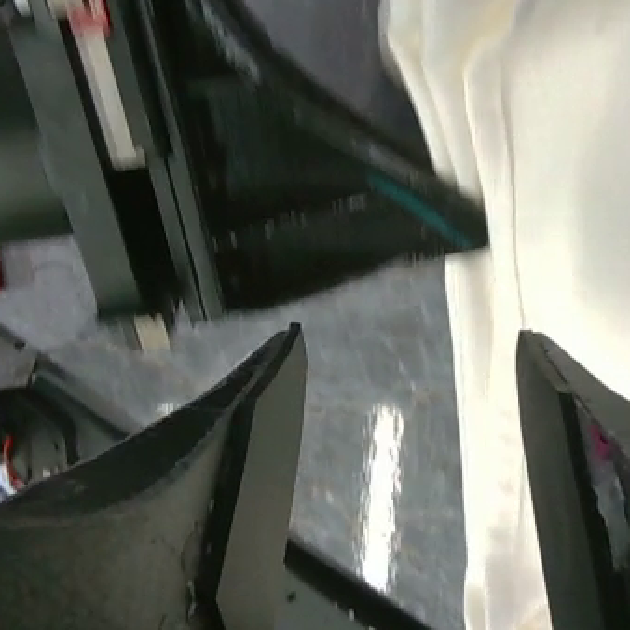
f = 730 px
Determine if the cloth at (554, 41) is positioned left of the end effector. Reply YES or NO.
NO
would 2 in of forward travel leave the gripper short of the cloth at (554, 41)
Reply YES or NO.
YES
